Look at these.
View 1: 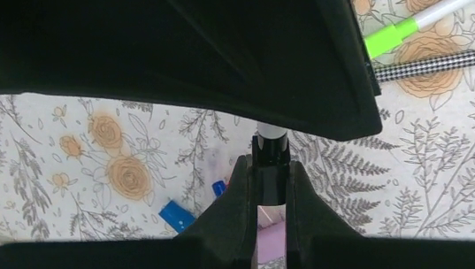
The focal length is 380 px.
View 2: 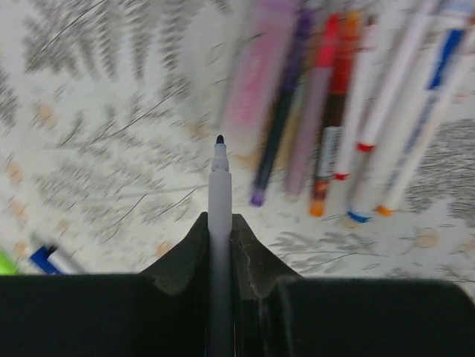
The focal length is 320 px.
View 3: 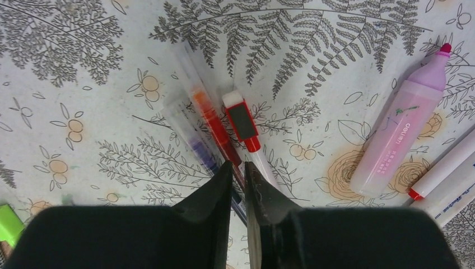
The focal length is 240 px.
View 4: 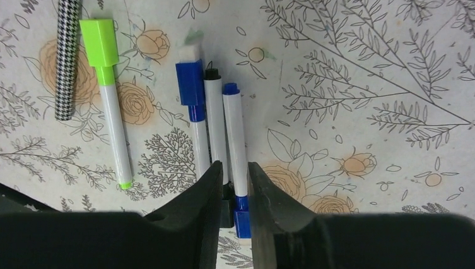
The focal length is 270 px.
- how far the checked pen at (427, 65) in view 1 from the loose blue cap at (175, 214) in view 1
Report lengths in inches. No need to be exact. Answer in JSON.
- {"value_in": 8}
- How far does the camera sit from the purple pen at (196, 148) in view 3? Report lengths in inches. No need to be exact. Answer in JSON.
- {"value_in": 6}
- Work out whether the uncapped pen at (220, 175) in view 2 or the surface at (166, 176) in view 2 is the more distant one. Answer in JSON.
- {"value": "surface at (166, 176) in view 2"}
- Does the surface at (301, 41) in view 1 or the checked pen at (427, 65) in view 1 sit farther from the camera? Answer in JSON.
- {"value": "checked pen at (427, 65) in view 1"}
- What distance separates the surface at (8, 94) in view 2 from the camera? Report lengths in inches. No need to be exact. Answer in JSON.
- {"value_in": 8}
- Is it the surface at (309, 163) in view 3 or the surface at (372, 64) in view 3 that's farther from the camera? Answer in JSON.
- {"value": "surface at (309, 163) in view 3"}
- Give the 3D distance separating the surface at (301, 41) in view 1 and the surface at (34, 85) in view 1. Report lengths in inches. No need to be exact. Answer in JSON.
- {"value_in": 2}
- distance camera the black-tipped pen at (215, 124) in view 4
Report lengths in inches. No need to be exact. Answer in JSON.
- {"value_in": 6}
